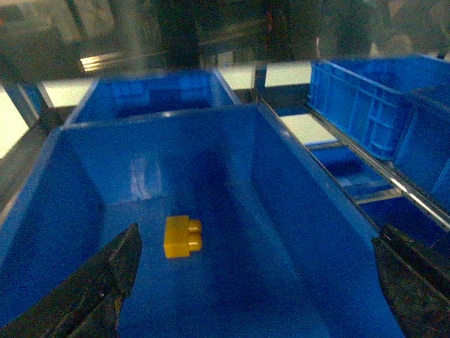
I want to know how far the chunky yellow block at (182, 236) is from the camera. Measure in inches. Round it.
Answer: around 18 inches
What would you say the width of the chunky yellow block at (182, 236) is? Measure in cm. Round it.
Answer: around 6 centimeters
